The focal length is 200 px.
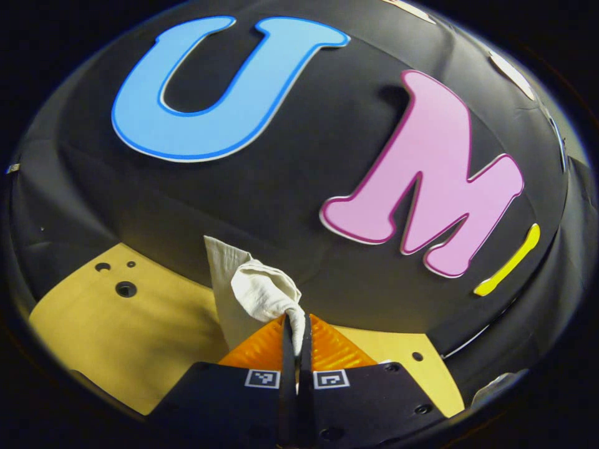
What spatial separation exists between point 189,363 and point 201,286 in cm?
24.1

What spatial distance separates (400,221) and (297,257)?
170mm

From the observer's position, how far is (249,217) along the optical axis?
0.276 meters

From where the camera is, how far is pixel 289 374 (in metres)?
0.062

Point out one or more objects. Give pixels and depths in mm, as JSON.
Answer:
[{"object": "table", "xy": [149, 324], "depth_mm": 260}]

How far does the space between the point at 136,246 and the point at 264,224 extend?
36.6 centimetres

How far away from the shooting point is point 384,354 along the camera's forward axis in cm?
42.0

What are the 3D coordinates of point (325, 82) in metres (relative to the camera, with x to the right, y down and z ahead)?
(0.031, -0.195, 0.182)

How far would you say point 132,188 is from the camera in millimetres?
261

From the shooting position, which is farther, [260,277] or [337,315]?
[337,315]

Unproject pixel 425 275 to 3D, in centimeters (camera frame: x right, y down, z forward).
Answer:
(24.7, 11.1, 32.2)

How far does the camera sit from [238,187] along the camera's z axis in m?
0.251

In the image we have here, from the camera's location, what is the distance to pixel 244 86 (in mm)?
181

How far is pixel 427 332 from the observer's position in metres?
0.501

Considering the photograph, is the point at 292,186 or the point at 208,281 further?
the point at 208,281

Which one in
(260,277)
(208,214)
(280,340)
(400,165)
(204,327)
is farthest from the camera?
(204,327)

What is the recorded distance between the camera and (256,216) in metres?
0.274

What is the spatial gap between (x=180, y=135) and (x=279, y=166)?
5.73 inches
